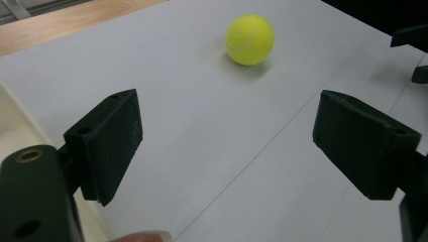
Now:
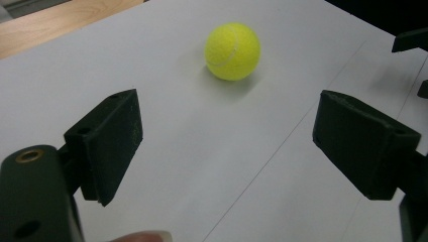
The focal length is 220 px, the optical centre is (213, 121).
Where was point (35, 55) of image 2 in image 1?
[78, 38]
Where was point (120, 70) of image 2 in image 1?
[151, 52]
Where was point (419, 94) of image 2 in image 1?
[414, 79]
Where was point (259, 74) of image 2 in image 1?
[272, 62]
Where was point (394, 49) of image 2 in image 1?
[392, 45]
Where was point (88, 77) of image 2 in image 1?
[123, 56]
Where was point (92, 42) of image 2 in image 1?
[126, 30]
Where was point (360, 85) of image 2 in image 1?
[362, 76]
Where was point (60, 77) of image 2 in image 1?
[99, 55]
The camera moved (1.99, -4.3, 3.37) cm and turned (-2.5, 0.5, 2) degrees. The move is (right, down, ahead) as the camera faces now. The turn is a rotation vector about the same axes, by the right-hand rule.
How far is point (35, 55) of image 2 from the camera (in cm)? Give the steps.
Same point in image 1: (78, 38)
Lens distortion: small
With the camera's turn undone = (78, 38) rotated by (2.5, -0.5, -2) degrees = (70, 31)
Disparity in x = 70 - 35 = 35 px
Pixels from centre = 70 - 213 = -143 px
Depth = (focal length · move right - pixels from centre · move ahead) / disparity = (220 · 1.99 - (-143) · 3.37) / 35 = (437.8 - (-481.91)) / 35 = 919.71 / 35 = 26.3 cm
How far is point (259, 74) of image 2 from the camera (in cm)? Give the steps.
Same point in image 1: (272, 62)
Lens distortion: small
With the camera's turn undone = (272, 62) rotated by (2.5, -0.5, -2) degrees = (268, 50)
Disparity in y = 50 - 74 = -24 px
Pixels from centre = 50 - 121 = -71 px
Depth = (focal length · move down - pixels from centre · move ahead) / disparity = (220 · (-4.3) - (-71) · 3.37) / (-24) = (-946 - (-239.27)) / (-24) = -706.73 / (-24) = 29.4 cm
